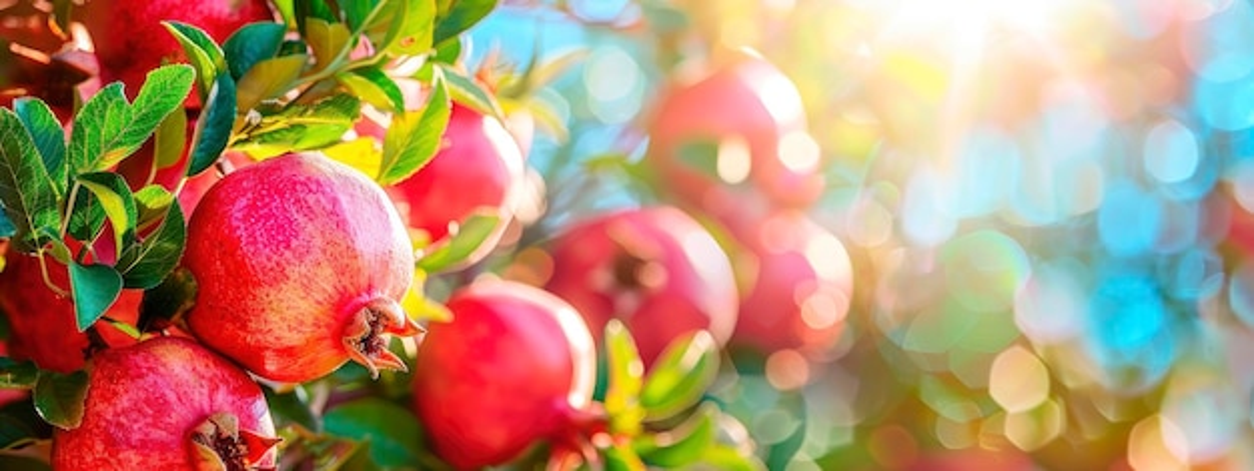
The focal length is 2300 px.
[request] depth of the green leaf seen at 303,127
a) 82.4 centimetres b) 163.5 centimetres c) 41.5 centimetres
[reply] a) 82.4 centimetres
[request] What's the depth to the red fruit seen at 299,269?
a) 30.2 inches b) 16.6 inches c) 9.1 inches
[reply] a) 30.2 inches
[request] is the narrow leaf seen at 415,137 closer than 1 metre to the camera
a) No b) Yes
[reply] b) Yes
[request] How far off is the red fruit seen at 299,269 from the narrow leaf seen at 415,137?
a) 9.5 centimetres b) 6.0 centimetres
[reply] a) 9.5 centimetres
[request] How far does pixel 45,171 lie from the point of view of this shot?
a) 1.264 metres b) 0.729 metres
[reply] b) 0.729 metres
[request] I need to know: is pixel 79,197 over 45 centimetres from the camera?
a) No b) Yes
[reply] b) Yes
